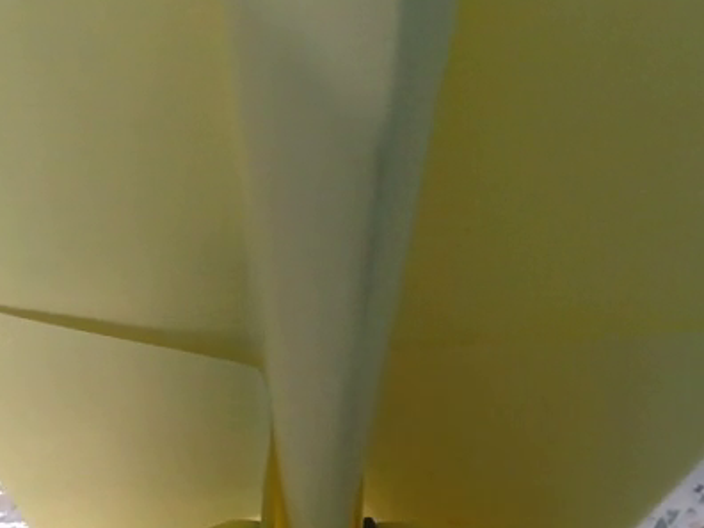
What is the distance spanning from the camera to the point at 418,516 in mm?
106

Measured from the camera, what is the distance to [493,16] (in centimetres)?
9.0

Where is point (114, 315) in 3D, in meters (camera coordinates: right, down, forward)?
(-0.033, 0.007, 0.095)

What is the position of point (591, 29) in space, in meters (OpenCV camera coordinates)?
(0.030, -0.030, 0.091)

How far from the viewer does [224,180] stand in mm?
93

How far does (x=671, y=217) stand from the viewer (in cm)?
9.7

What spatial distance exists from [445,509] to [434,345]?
0.088 ft

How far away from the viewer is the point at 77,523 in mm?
102

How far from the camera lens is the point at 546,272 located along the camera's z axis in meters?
0.097

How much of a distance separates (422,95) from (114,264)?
47 mm

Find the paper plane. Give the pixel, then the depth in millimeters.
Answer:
(324, 184), 94 millimeters

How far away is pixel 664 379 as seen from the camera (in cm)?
10.2

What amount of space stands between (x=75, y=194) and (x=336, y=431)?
1.94 inches

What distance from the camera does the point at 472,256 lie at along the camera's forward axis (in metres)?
0.096

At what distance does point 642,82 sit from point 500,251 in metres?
0.028
